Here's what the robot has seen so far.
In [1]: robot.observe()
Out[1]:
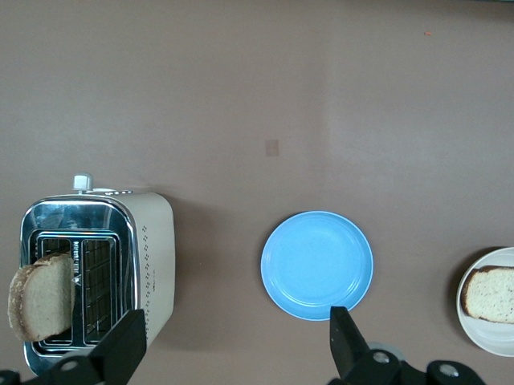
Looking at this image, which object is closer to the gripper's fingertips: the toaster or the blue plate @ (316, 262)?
the toaster
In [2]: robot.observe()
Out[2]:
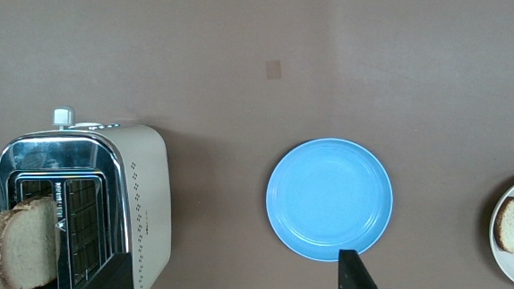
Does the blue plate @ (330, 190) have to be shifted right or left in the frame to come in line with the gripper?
left
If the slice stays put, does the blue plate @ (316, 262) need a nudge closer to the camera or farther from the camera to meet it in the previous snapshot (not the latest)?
closer
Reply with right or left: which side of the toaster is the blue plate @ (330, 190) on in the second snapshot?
right
